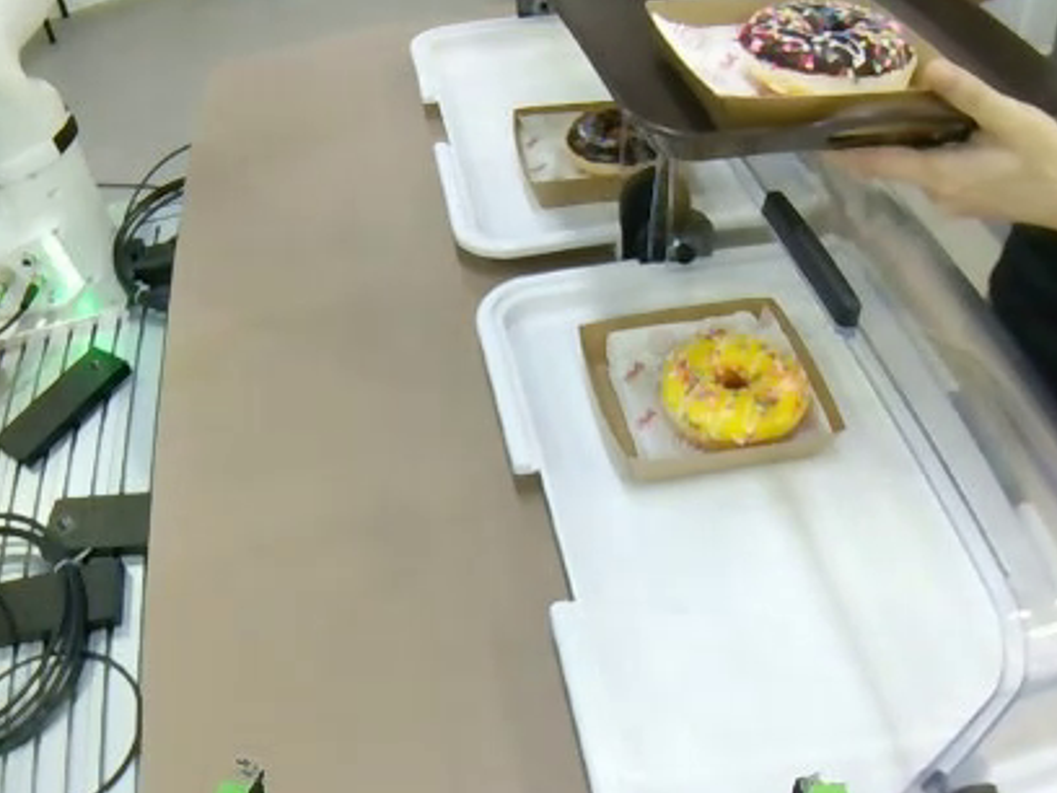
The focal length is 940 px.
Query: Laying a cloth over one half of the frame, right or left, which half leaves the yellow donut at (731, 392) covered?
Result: right
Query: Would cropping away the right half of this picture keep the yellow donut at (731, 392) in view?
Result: no
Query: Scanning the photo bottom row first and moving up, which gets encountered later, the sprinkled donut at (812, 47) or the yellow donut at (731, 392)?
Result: the sprinkled donut
